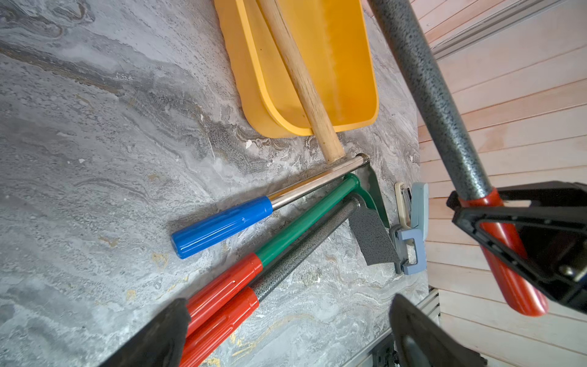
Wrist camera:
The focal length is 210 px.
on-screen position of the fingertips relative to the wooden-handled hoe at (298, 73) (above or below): Below.
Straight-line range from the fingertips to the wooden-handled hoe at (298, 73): 0.207 m.
